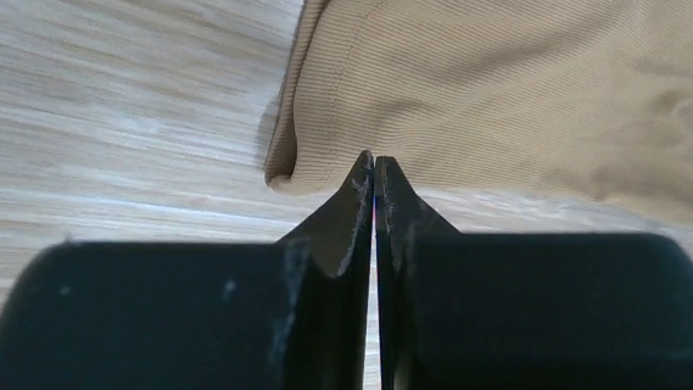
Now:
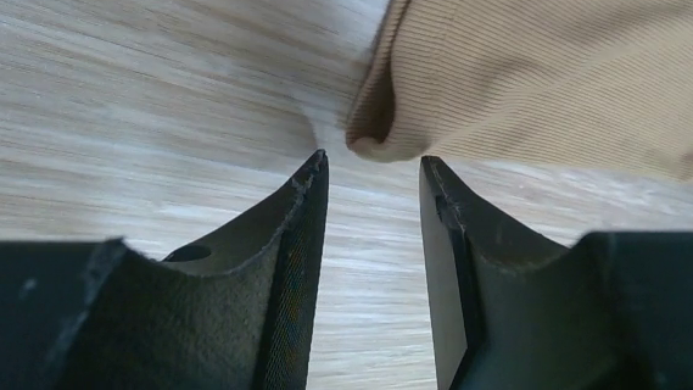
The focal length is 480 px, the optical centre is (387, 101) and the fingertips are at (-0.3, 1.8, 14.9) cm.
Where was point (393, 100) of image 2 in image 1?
[296, 143]
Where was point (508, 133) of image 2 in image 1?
[410, 163]
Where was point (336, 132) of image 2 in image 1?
[257, 172]
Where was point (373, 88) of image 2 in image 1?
[282, 134]
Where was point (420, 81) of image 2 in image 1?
[319, 125]
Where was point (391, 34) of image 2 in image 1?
[292, 90]
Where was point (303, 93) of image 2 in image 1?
[224, 142]
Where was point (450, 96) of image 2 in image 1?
[346, 136]
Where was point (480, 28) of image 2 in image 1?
[366, 79]
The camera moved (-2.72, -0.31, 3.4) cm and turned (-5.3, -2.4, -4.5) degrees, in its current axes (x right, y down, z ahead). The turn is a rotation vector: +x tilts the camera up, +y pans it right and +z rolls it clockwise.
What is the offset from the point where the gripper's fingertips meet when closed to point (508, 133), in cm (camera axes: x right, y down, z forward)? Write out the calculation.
In image 1: (410, 163)
Lens distortion: small
Corrected for the turn = (410, 163) rotated by (5.3, 2.4, 4.5) degrees = (427, 121)
Disparity in x = 427 - 508 = -81 px
Pixels from centre = 427 - 387 = 40 px
Depth = (focal length · move right - pixels from centre · move ahead) / disparity = (480 · (-2.72) - 40 · 3.4) / (-81) = (-1305.6 - 136) / (-81) = -1441.6 / (-81) = 17.8 cm
Right of the camera = (x - centre x) · depth / focal length = (508 - 387) · 17.8 / 480 = 4.5 cm
Down from the camera = (y - centre y) · depth / focal length = (133 - 101) · 17.8 / 480 = 1.2 cm
From the fingertips = (right, down, depth) - fingertips = (4.5, 1.2, 17.8) - (-0.3, 1.8, 14.9) = (4.8, -0.6, 2.9) cm
Would the fingertips close on that exact spot? no
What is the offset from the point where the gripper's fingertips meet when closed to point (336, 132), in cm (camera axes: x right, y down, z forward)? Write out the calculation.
In image 1: (257, 172)
Lens distortion: small
Corrected for the turn = (257, 172) rotated by (5.3, 2.4, 4.5) degrees = (276, 117)
Disparity in x = 276 - 336 = -60 px
Pixels from centre = 276 - 387 = -111 px
Depth = (focal length · move right - pixels from centre · move ahead) / disparity = (480 · (-2.72) - (-111) · 3.4) / (-60) = (-1305.6 - (-377.4)) / (-60) = -928.2 / (-60) = 15.5 cm
Right of the camera = (x - centre x) · depth / focal length = (336 - 387) · 15.5 / 480 = -1.6 cm
Down from the camera = (y - centre y) · depth / focal length = (132 - 101) · 15.5 / 480 = 1.0 cm
From the fingertips = (right, down, depth) - fingertips = (-1.6, 1.0, 15.5) - (-0.3, 1.8, 14.9) = (-1.3, -0.8, 0.6) cm
Would the fingertips close on that exact spot? maybe
